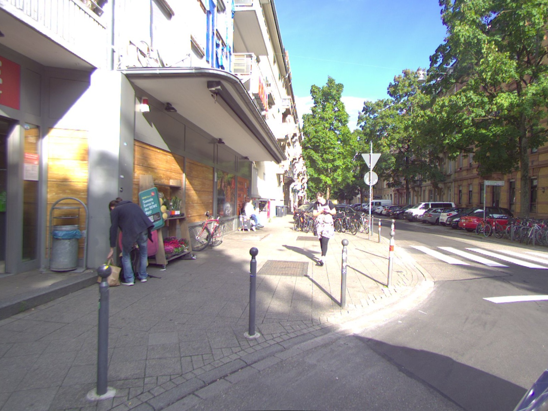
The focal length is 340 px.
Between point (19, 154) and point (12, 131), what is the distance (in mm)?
353

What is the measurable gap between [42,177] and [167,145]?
2767 mm

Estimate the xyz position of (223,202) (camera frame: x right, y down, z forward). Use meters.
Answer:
(-1.96, -0.09, 13.17)

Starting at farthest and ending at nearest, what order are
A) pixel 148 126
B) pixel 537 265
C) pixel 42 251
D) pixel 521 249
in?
pixel 521 249 → pixel 537 265 → pixel 148 126 → pixel 42 251

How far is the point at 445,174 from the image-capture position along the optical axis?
37447 millimetres

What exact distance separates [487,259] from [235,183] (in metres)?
9.76

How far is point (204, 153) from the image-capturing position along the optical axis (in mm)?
10771

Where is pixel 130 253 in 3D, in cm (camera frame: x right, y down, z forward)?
(-233, 76, 561)

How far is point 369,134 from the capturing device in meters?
42.2

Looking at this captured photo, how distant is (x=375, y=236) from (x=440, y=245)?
3.36 m

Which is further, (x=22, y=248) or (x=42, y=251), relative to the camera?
(x=42, y=251)

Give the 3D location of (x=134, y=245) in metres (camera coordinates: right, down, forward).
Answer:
(-2.30, 0.63, 5.69)

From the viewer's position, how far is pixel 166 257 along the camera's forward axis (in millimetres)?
6827

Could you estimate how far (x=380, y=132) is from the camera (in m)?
39.5

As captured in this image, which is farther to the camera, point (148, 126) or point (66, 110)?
point (148, 126)

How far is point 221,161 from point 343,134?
1943 centimetres

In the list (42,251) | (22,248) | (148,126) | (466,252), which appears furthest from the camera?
(466,252)

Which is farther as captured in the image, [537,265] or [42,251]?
[537,265]

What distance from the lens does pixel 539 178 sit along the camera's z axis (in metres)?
25.3

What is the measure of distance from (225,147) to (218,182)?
1.61m

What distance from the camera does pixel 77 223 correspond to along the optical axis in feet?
18.7

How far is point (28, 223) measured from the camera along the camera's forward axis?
19.9 feet

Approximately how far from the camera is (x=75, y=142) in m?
5.96
